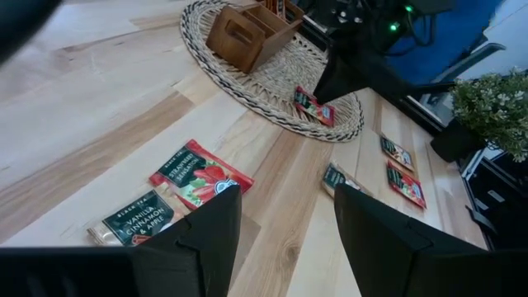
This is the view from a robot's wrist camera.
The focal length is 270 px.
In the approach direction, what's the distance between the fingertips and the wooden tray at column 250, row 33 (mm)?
306 millimetres
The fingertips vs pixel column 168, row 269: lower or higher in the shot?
higher
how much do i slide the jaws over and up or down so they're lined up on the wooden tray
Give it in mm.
left: 33 millimetres, up: 82 millimetres
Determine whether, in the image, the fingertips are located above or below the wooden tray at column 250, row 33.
below
